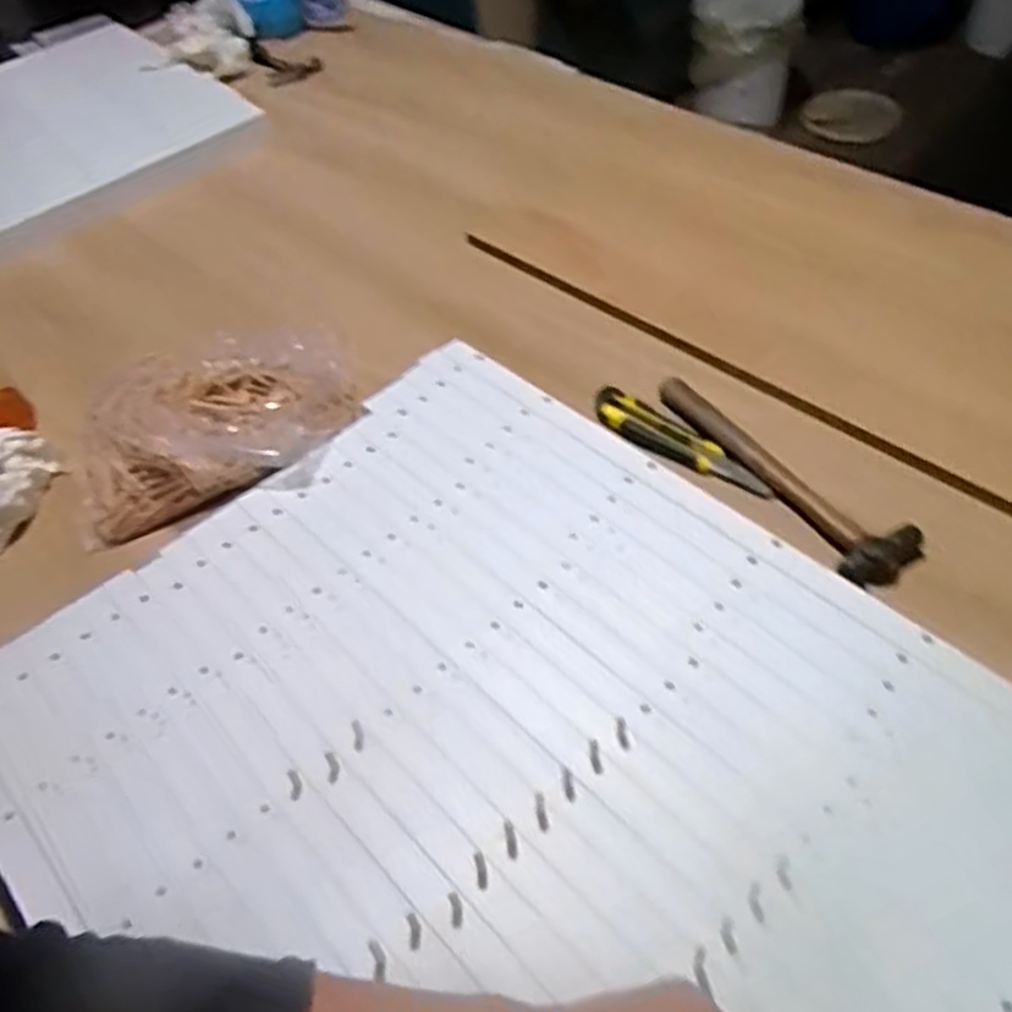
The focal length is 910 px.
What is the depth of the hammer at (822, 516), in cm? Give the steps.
Opposite edges: (658, 394), (923, 558)
True size across the line of sight ~ 27.7 cm
Apparent size = sqrt((923 - 658)**2 + (558 - 394)**2) = 312 px
Depth = focal length * true size / apparent size = 910 * 27.7 / 312 = 80.8 cm
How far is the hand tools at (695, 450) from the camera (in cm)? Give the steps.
Opposite edges: (596, 393), (774, 497)
True size across the line of sight ~ 19.1 cm
Apparent size = sqrt((774 - 596)**2 + (497 - 393)**2) = 206 px
Depth = focal length * true size / apparent size = 910 * 19.1 / 206 = 84.4 cm
